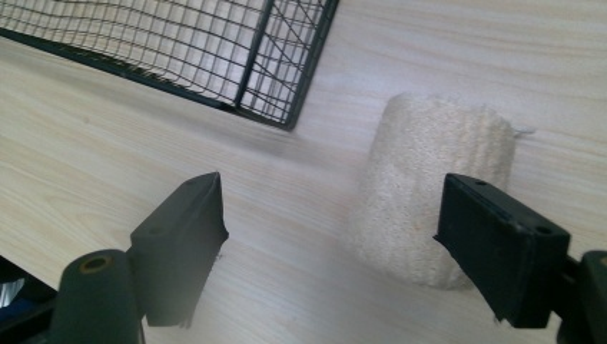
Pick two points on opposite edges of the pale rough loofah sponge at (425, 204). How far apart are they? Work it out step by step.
Real span ≈ 7.5 cm
Edge pixels: (401, 278), (459, 104)
Span in pixels = √((459 − 401)² + (278 − 104)²) = 183 px
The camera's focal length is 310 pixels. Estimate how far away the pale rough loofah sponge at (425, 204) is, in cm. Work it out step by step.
Depth = focal length × real span / span in pixels = 310 × 7.5 / 183 = 12.7 cm
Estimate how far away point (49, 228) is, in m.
0.275
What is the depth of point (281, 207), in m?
0.207
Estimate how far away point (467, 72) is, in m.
0.175
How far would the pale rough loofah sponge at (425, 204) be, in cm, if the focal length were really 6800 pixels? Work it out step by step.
Depth = focal length × real span / span in pixels = 6800 × 7.5 / 183 = 278.7 cm
